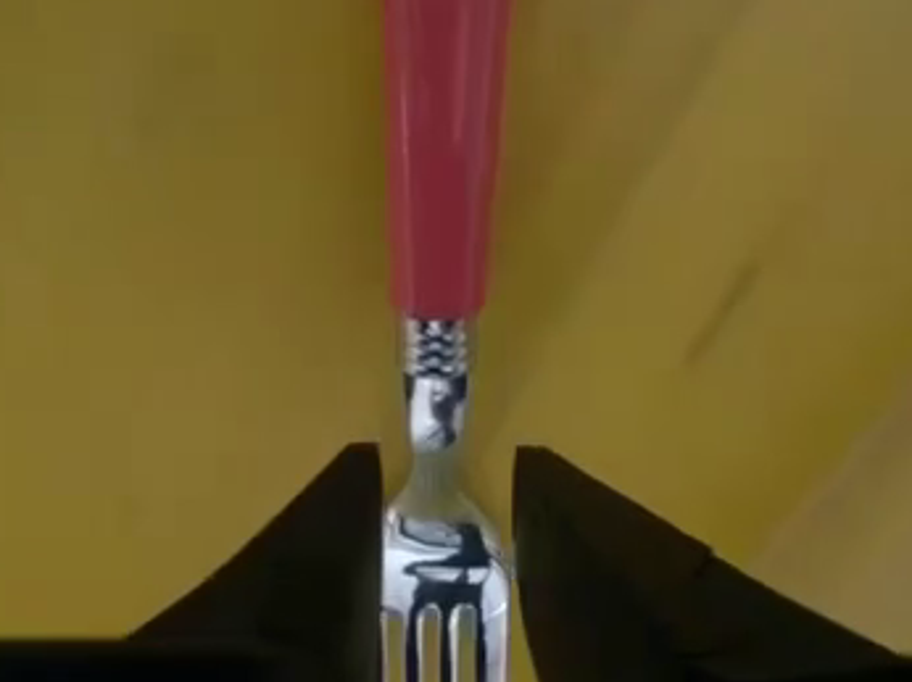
Input: Tell me the end-effector-frame translation to the red handle at (449,101). In cm, please. Just the number. Use signs: + is right and up and forward.
Output: [-0.3, 4.8, 0.8]
